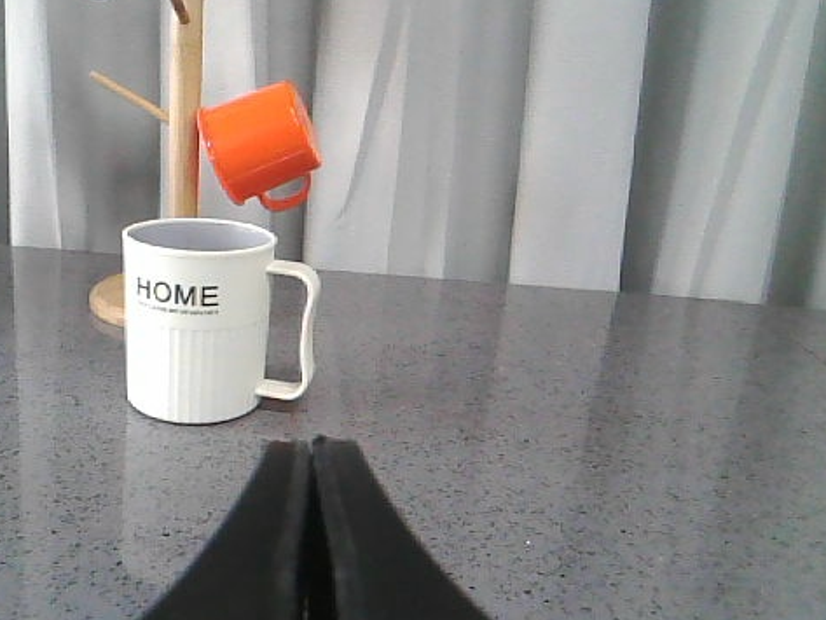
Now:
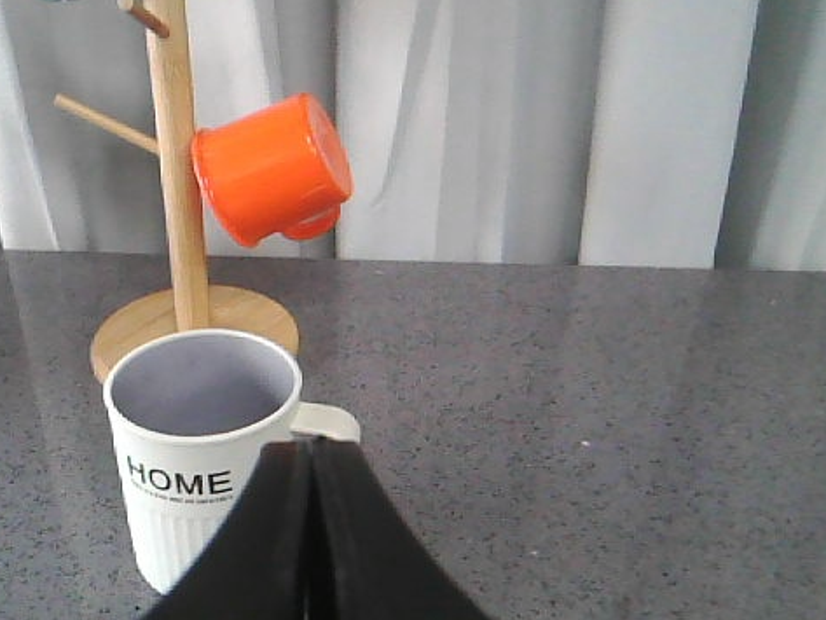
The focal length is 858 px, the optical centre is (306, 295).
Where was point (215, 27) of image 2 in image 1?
[218, 55]
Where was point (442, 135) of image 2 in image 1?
[397, 158]
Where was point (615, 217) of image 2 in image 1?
[538, 240]
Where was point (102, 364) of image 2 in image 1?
[100, 300]
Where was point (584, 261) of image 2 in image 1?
[512, 281]
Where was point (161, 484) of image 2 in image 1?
[163, 296]
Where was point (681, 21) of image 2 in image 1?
[586, 75]
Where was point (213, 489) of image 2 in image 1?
[204, 302]
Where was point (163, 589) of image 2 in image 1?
[150, 412]
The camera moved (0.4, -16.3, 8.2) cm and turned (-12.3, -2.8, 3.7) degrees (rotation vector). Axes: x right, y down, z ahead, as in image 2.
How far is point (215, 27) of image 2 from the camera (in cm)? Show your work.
Same point in image 1: (218, 55)
Lens distortion: small
Corrected for the turn = (218, 55) rotated by (12.3, 2.8, -3.7) degrees = (232, -152)
Parallax in y = -152 - 27 = -179 px
Pixels from centre = -152 - 295 = -447 px
Depth = (focal length * move down - pixels from centre * move ahead) / parallax = (858 * (-16.3) - (-447) * 8.2) / (-179) = (-13985.4 - (-3665.4)) / (-179) = -10320 / (-179) = 57.7 cm
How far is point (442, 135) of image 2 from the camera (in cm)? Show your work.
Same point in image 1: (397, 158)
Lens distortion: small
Corrected for the turn = (397, 158) rotated by (12.3, 2.8, -3.7) degrees = (431, -50)
Parallax in y = -50 - 135 = -185 px
Pixels from centre = -50 - 295 = -345 px
Depth = (focal length * move down - pixels from centre * move ahead) / parallax = (858 * (-16.3) - (-345) * 8.2) / (-185) = (-13985.4 - (-2829)) / (-185) = -11156.4 / (-185) = 60.3 cm
